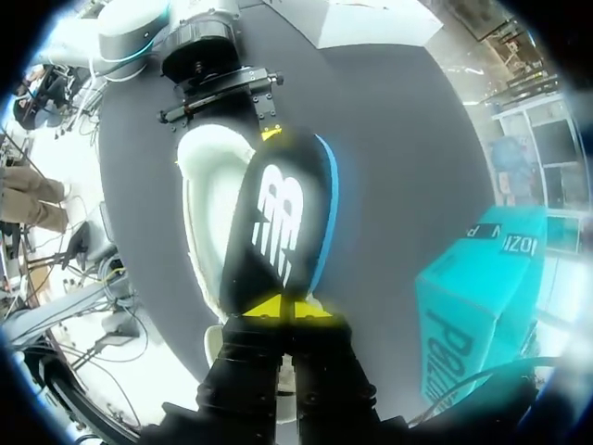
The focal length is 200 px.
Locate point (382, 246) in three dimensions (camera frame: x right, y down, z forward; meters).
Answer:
(0.118, 0.028, 0.232)

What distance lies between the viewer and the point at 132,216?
0.210 metres

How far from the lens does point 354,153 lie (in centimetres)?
22.2

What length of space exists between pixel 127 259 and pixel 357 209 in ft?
1.086

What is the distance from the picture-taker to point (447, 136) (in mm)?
230

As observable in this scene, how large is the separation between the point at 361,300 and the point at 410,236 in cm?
11.1

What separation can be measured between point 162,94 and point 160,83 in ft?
0.091

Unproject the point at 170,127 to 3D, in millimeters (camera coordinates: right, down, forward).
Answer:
(-164, -132, 205)

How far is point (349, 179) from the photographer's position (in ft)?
0.734

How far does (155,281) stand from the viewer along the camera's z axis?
218mm

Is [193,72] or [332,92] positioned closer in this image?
[193,72]

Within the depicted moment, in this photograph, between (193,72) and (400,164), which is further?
(400,164)

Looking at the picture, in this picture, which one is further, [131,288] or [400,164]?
[131,288]

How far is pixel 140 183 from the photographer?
207 mm

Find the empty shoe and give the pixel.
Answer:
(208, 213)

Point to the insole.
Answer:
(283,223)

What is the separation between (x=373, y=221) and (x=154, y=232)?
28.4 cm

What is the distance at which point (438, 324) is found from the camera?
0.620ft

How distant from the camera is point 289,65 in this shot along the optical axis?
208 millimetres
